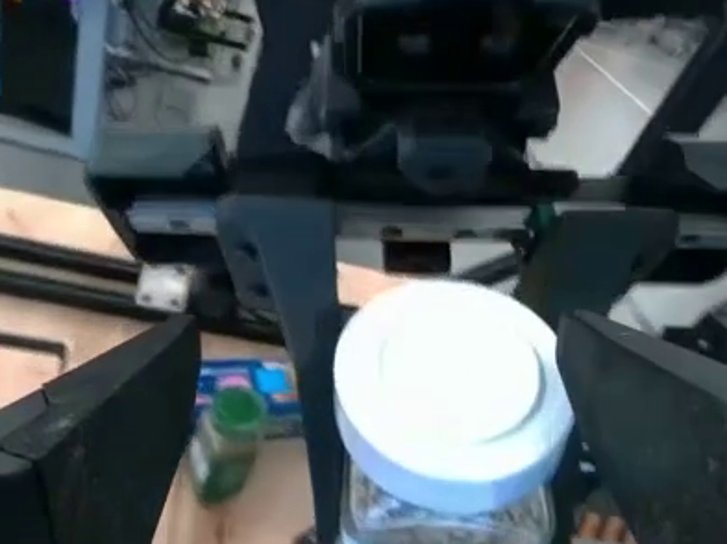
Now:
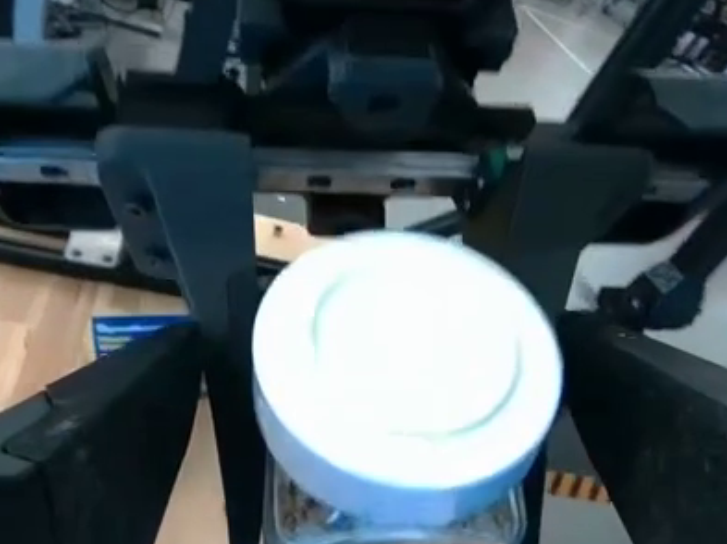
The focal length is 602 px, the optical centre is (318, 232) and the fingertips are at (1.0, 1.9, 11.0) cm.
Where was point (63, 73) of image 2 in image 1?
[191, 152]
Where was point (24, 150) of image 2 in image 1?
[157, 208]
